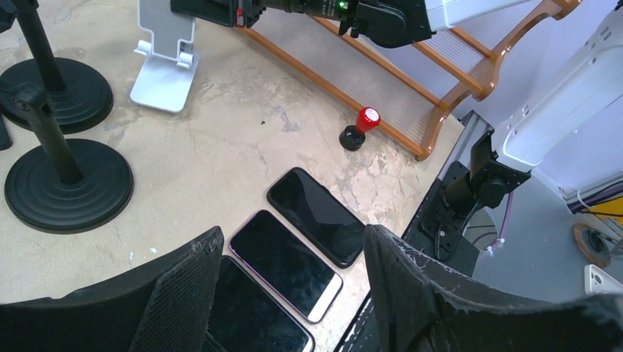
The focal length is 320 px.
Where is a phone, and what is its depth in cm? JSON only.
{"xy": [264, 245], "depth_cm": 39.1}
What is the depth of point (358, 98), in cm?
60.5
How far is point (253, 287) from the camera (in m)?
0.359
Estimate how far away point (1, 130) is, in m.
0.339
